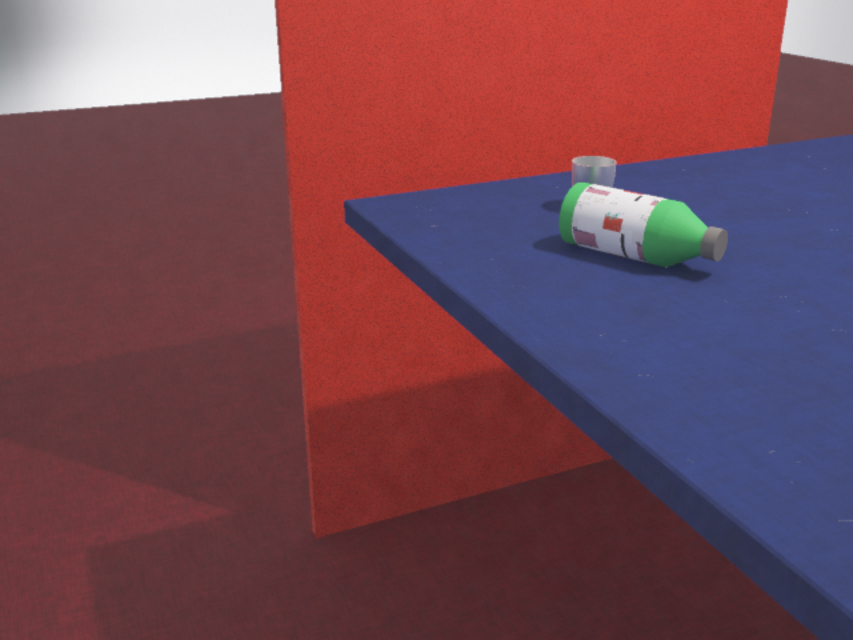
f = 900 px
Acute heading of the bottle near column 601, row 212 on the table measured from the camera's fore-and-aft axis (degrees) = 49
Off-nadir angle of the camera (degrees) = 66
